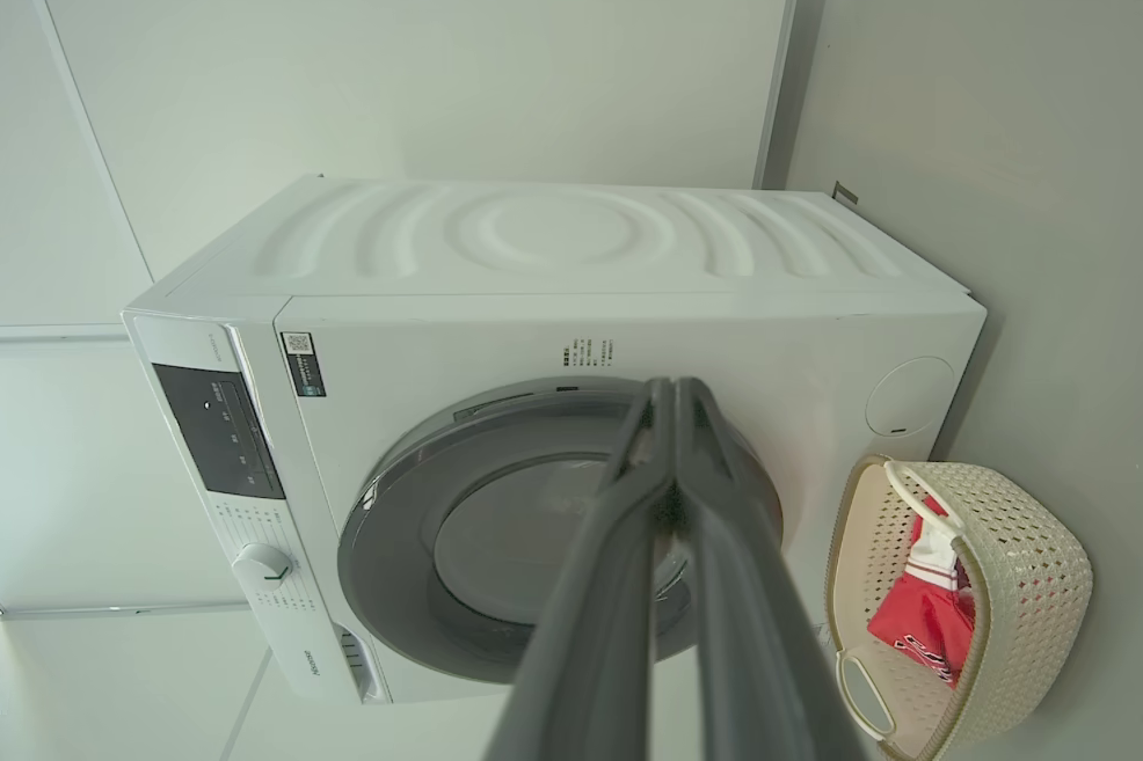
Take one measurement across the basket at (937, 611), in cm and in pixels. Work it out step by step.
Actual size: about 24.9 cm
Edges: (828, 601), (1079, 626)
Apparent size = sqrt((1079 - 828)^2 + (626 - 601)^2) = 252 px
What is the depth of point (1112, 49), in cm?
44.0
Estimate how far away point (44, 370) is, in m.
1.04
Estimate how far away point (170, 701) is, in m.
1.25
